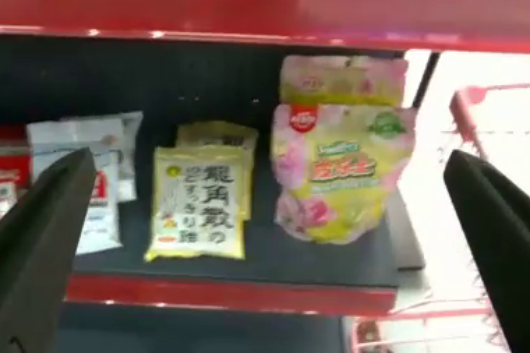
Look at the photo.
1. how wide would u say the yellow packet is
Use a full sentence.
For the yellow packet, the width is 121 mm.
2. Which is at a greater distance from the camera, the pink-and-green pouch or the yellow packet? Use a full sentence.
When the pink-and-green pouch and the yellow packet are compared by camera distance, the farther is the yellow packet.
